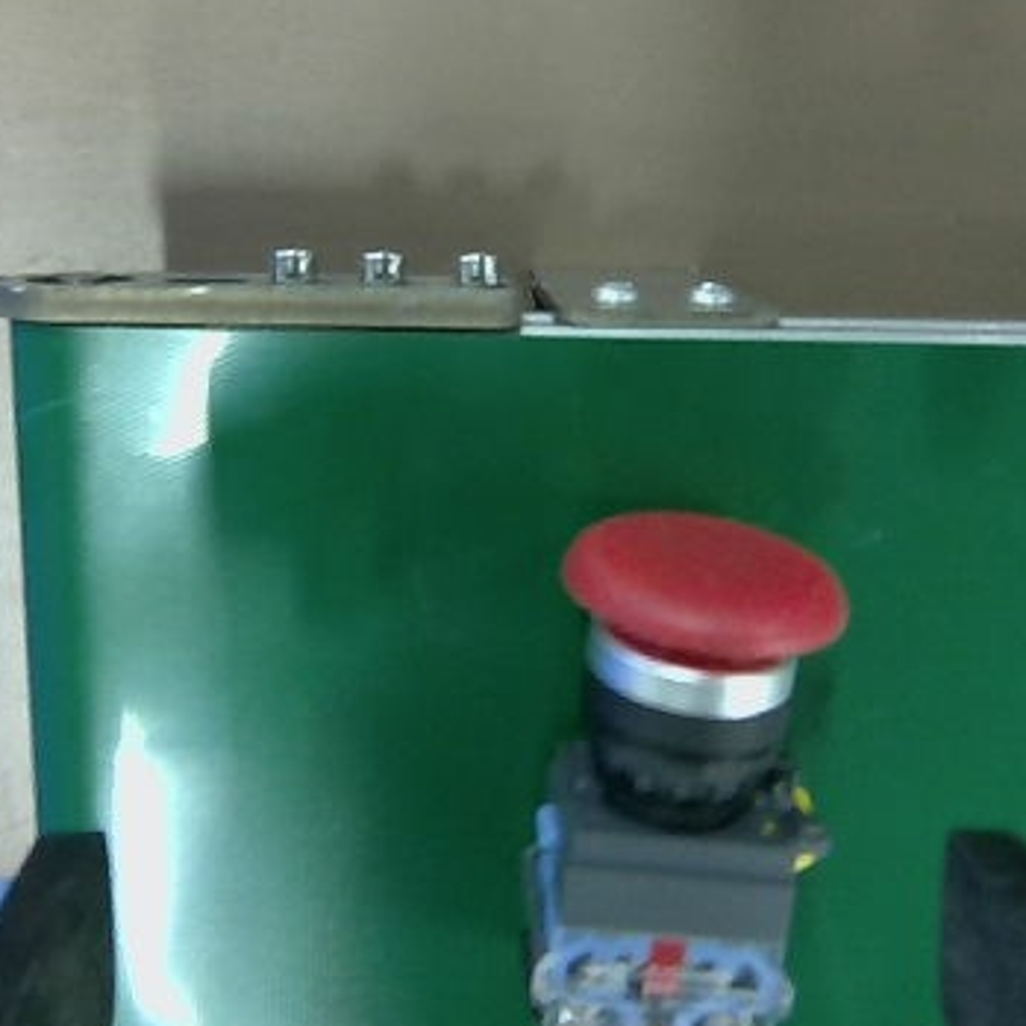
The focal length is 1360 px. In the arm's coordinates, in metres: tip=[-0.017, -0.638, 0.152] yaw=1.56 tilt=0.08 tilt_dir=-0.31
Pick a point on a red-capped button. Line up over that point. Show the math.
Red-capped button: at (704, 592)
Spot straight below the gripper: (518, 633)
Error right in the image ~ 0.028 m
Error up in the image ~ 0.012 m
Image right, in the arm's axes = (cos(yaw), sin(yaw)) = (cos(1.56), sin(1.56)) = (0.011, 1.000)
Image up, in the arm's axes = (-sin(yaw), cos(yaw)) = (-1.000, 0.011)
Move = error right * image right + error up * image up = 0.028 * (0.011, 1.000) + 0.012 * (-1.000, 0.011) = (-0.012, 0.028) m
Goal = tip + move = (-0.017, -0.638) + (-0.012, 0.028) = (-0.029, -0.610) m
Length of the move = sqrt((-0.012)**2 + 0.028**2) = 0.030 m
Lined up already (within 0.02 m)? 0.030 >= 0.02, so no
